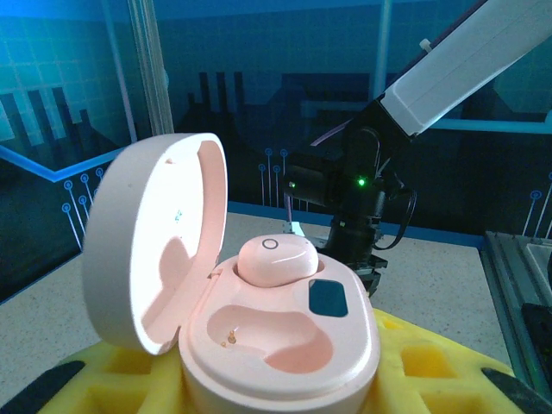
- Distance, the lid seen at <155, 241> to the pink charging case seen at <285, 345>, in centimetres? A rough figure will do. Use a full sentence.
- The lid seen at <155, 241> and the pink charging case seen at <285, 345> sit about 4 centimetres from each other.
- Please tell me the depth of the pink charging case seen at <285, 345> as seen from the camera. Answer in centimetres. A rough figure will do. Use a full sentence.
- The camera sees the pink charging case seen at <285, 345> at a depth of 7 centimetres.
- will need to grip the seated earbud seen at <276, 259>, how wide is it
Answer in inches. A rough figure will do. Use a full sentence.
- The span of the seated earbud seen at <276, 259> from edge to edge is 1 inch.
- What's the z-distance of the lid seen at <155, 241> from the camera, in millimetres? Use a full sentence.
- The lid seen at <155, 241> sits 84 millimetres from the camera.
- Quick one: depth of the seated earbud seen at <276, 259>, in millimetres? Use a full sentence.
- Seen from the camera, the seated earbud seen at <276, 259> lies at a depth of 91 millimetres.
